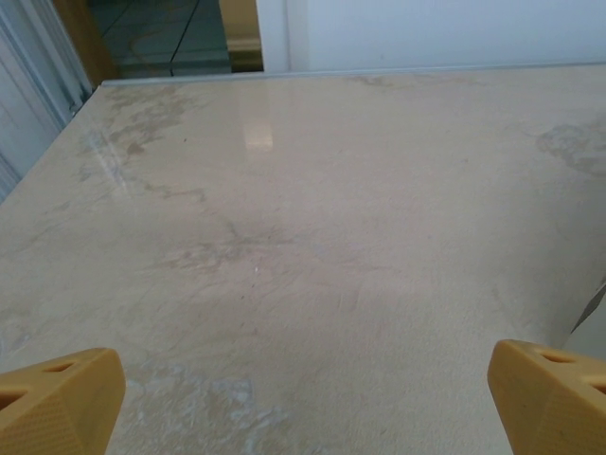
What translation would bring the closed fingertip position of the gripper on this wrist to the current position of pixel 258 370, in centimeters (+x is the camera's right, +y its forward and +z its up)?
(-2.3, 10.1, -4.2)

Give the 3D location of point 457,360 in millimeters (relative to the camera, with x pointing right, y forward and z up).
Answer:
(83, 192, -71)

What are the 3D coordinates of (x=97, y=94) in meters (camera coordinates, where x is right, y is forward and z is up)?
(-0.239, 0.431, 0.154)

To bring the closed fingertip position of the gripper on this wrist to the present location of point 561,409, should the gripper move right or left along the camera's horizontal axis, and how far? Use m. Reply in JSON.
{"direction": "right", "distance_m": 0.049}

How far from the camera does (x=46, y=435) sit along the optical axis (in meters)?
0.068

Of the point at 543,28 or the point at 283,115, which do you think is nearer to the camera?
the point at 283,115

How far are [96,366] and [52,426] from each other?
1.5 centimetres

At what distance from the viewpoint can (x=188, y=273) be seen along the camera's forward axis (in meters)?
0.242

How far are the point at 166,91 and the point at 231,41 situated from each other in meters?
0.137

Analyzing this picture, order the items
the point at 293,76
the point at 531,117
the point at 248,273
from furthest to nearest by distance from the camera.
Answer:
the point at 293,76 → the point at 531,117 → the point at 248,273

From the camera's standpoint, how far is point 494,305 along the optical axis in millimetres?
212

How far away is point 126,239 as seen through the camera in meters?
0.266

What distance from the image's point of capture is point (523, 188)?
0.910 feet

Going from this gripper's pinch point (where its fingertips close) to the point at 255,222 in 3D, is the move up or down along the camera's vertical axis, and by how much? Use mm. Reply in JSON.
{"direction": "up", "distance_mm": 36}

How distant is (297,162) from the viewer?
0.316 metres

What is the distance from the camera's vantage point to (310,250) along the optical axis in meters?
0.249

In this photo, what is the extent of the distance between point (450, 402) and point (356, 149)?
21.2 cm

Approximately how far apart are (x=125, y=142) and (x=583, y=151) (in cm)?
40.8

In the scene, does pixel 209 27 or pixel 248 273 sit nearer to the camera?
pixel 248 273

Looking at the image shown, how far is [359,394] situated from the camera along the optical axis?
183 mm

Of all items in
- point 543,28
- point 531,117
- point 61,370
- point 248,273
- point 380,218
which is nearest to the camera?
point 61,370

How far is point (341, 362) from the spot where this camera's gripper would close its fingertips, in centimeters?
11.0

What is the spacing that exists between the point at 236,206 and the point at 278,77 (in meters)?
0.216

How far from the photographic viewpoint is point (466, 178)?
0.948 feet

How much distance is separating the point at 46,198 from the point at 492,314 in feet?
1.122

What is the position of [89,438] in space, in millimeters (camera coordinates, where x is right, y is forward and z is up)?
(-47, 81, -47)

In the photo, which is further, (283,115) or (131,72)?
(131,72)
